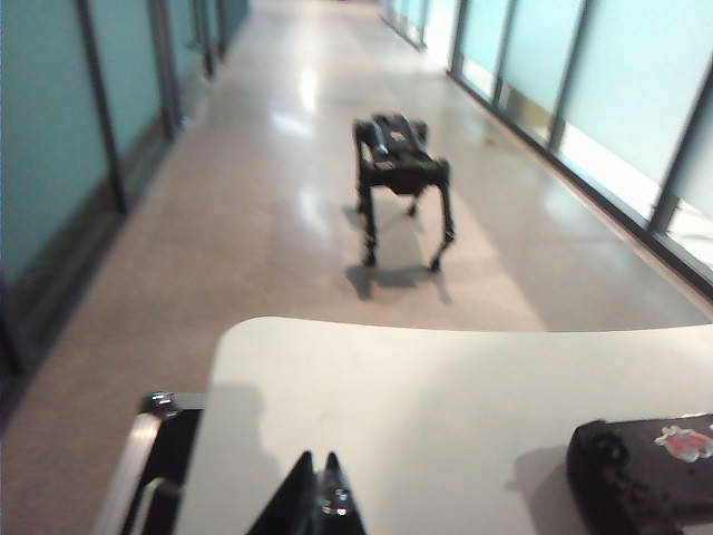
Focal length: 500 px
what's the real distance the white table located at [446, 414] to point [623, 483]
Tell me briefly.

Close to 0.15 metres.

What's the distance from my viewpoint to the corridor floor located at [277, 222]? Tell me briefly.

About 2.30 metres from the camera.

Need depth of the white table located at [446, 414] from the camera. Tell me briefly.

I'd estimate 0.47 metres.

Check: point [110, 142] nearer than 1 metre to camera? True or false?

false

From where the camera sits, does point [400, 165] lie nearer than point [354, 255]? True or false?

true

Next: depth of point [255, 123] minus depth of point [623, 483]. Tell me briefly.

About 3.13 metres.

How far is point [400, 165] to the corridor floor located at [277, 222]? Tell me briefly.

Somewhere around 0.77 metres.

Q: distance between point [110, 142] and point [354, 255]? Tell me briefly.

Straight line: 1.05 metres.

